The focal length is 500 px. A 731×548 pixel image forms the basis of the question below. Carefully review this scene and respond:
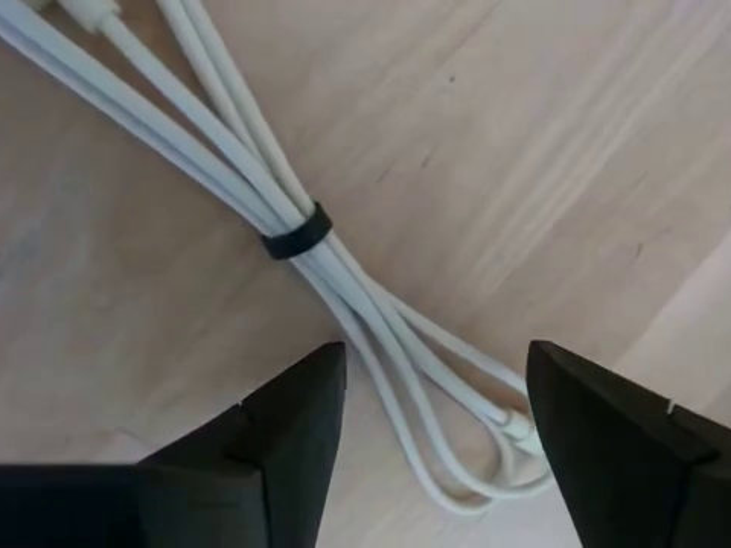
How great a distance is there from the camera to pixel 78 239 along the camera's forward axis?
0.09 m

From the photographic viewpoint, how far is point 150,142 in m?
0.09

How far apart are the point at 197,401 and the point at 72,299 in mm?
30

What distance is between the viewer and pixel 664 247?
12.9cm

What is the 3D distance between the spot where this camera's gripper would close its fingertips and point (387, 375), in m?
0.01

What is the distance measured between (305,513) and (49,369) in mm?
54

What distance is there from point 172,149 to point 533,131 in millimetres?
74

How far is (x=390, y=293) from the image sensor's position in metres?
0.11

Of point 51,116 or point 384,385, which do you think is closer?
point 51,116

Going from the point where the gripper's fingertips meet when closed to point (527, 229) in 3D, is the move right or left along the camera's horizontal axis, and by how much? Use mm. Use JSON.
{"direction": "right", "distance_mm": 23}

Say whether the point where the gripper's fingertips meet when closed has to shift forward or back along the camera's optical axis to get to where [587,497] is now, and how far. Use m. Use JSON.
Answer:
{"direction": "back", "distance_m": 0.031}

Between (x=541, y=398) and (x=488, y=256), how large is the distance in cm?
3.4

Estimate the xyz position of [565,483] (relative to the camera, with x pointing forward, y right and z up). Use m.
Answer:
(0.086, 0.036, -0.037)

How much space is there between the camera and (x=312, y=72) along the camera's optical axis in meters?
0.09

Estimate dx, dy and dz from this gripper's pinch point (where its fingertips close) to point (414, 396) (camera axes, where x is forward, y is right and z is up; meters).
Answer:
(0.007, -0.003, -0.010)

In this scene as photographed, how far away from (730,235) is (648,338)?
1.48 inches

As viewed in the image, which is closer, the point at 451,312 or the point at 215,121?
the point at 215,121

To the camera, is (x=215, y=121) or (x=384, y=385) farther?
(x=384, y=385)

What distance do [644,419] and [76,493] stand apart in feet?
0.22

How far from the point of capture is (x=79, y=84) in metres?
0.08

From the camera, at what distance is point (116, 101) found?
0.265ft

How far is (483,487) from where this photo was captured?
0.13 metres

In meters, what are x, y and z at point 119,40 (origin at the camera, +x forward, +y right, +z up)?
(0.079, -0.039, 0.037)

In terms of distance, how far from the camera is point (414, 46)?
0.310ft

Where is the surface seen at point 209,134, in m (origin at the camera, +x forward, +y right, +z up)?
(0.086, -0.027, 0.024)
